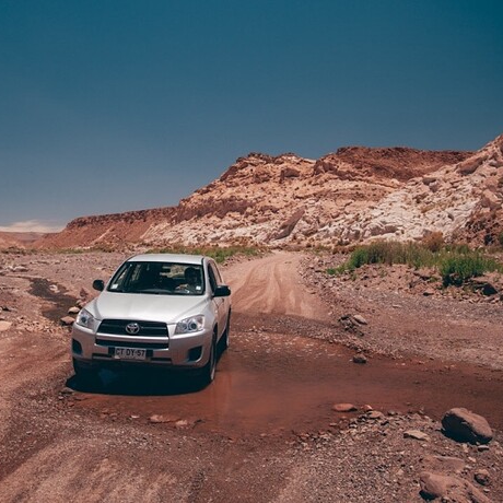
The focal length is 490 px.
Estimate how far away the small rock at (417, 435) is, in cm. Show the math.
Endpoints: (403, 432), (429, 439)
Actual size ≈ 27.3 cm
Size in the image = sqrt((429 - 403)^2 + (439 - 432)^2) = 27 px
Distance from the camera = focal length * actual size / size in the image = 490 * 27.3 / 27 = 495.4 cm
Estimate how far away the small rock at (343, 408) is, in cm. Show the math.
Endpoints: (332, 407), (356, 408)
Actual size ≈ 29.8 cm
Size in the image = sqrt((356 - 332)^2 + (408 - 407)^2) = 24 px
Distance from the camera = focal length * actual size / size in the image = 490 * 29.8 / 24 = 608.4 cm
